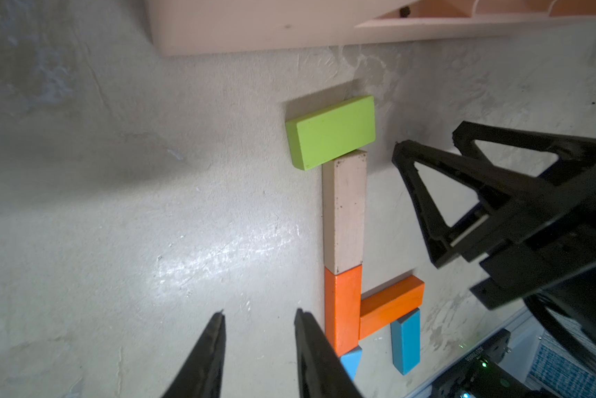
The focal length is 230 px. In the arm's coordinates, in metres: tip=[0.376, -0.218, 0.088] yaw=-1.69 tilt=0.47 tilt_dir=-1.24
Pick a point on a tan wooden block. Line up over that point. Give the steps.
Tan wooden block: at (343, 171)
Where the gripper would land: (226, 251)
Gap right in the picture ≈ 0.079 m
Gap up in the picture ≈ 0.046 m
Picture right, in the arm's axes = (cos(yaw), sin(yaw)) = (cos(-1.69), sin(-1.69)) = (-0.119, -0.993)
Picture up, in the arm's axes = (-sin(yaw), cos(yaw)) = (0.993, -0.119)
Move = gap right × picture right + gap up × picture up = 0.079 × (-0.119, -0.993) + 0.046 × (0.993, -0.119) = (0.036, -0.084) m
Target = tip + move = (0.376, -0.218) + (0.036, -0.084) = (0.412, -0.302) m
Distance to move = √(0.036² + (-0.084)²) = 0.091 m
Already lined up (within 0.02 m)? 0.091 ≥ 0.02, so no
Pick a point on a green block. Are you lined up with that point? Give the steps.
Green block: at (336, 129)
Where the gripper would land: (226, 251)
Gap right in the picture ≈ 0.069 m
Gap up in the picture ≈ 0.072 m
Picture right, in the arm's axes = (cos(yaw), sin(yaw)) = (cos(-1.69), sin(-1.69)) = (-0.119, -0.993)
Picture up, in the arm's axes = (-sin(yaw), cos(yaw)) = (0.993, -0.119)
Move = gap right × picture right + gap up × picture up = 0.069 × (-0.119, -0.993) + 0.072 × (0.993, -0.119) = (0.063, -0.077) m
Target = tip + move = (0.376, -0.218) + (0.063, -0.077) = (0.439, -0.295) m
Distance to move = √(0.063² + (-0.077)²) = 0.099 m
Lined up (within 0.02 m)? 0.099 ≥ 0.02, so no
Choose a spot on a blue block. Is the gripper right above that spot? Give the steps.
Blue block: at (406, 327)
Where the gripper would land: (226, 251)
Gap right in the picture ≈ 0.192 m
Gap up in the picture ≈ -0.126 m
Picture right, in the arm's axes = (cos(yaw), sin(yaw)) = (cos(-1.69), sin(-1.69)) = (-0.119, -0.993)
Picture up, in the arm's axes = (-sin(yaw), cos(yaw)) = (0.993, -0.119)
Move = gap right × picture right + gap up × picture up = 0.192 × (-0.119, -0.993) + (-0.126) × (0.993, -0.119) = (-0.148, -0.176) m
Target = tip + move = (0.376, -0.218) + (-0.148, -0.176) = (0.228, -0.394) m
Distance to move = √((-0.148)² + (-0.176)²) = 0.230 m
Lined up (within 0.02 m)? 0.230 ≥ 0.02, so no
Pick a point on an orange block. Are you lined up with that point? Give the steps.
Orange block: at (397, 300)
Where the gripper would land: (226, 251)
Gap right in the picture ≈ 0.169 m
Gap up in the picture ≈ -0.085 m
Picture right, in the arm's axes = (cos(yaw), sin(yaw)) = (cos(-1.69), sin(-1.69)) = (-0.119, -0.993)
Picture up, in the arm's axes = (-sin(yaw), cos(yaw)) = (0.993, -0.119)
Move = gap right × picture right + gap up × picture up = 0.169 × (-0.119, -0.993) + (-0.085) × (0.993, -0.119) = (-0.105, -0.158) m
Target = tip + move = (0.376, -0.218) + (-0.105, -0.158) = (0.271, -0.376) m
Distance to move = √((-0.105)² + (-0.158)²) = 0.190 m
Lined up (within 0.02 m)? 0.190 ≥ 0.02, so no
